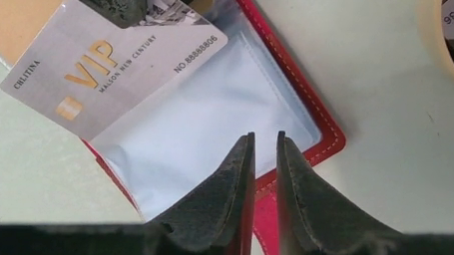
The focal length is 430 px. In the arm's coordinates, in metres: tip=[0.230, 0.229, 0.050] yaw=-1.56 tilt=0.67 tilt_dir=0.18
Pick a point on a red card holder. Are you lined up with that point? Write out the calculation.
Red card holder: pixel (331, 144)
Where the gripper would land if lowered straight down: (275, 116)
Offset right in the picture ≈ 0.025 m
Offset up in the picture ≈ -0.012 m
Picture right, in the arm's axes = (cos(yaw), sin(yaw)) = (cos(-1.56), sin(-1.56)) = (0.011, -1.000)
Picture up, in the arm's axes = (-sin(yaw), cos(yaw)) = (1.000, 0.011)
Move = offset right · picture right + offset up · picture up = 0.025 · (0.011, -1.000) + (-0.012) · (1.000, 0.011) = (-0.012, -0.025) m
New position = tip + move = (0.230, 0.229) + (-0.012, -0.025) = (0.218, 0.204) m
Distance to move = √((-0.012)² + (-0.025)²) = 0.028 m
Lined up (within 0.02 m)? 0.028 ≥ 0.02, so no
